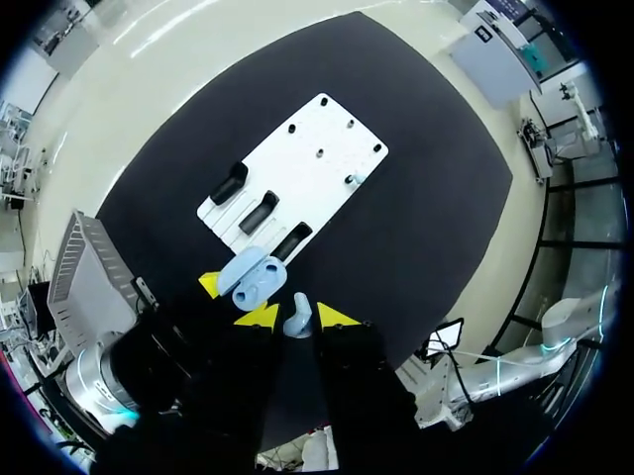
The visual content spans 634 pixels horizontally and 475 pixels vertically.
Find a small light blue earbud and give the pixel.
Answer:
(303, 312)

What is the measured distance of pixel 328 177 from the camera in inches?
12.28

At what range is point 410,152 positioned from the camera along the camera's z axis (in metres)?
0.332

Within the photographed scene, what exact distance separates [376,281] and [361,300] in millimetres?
40

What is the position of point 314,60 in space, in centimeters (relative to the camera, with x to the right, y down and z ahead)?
(1.9, -34.4, 32.0)

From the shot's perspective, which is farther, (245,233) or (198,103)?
(198,103)

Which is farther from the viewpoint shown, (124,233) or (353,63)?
(353,63)

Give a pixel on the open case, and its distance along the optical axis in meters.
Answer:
(252, 277), 0.151 meters

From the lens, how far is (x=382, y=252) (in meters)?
0.321

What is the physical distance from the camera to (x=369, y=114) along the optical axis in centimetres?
32.6

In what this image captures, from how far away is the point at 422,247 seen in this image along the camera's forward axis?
329 mm

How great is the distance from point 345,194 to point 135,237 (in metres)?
0.370

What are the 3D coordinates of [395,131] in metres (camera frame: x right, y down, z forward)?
(0.168, -0.185, 0.330)

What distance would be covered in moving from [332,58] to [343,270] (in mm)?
419

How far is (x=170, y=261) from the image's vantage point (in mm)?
288

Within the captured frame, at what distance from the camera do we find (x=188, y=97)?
297mm

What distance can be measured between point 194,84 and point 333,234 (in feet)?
1.298

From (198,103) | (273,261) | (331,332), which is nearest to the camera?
(331,332)

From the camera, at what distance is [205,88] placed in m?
0.300
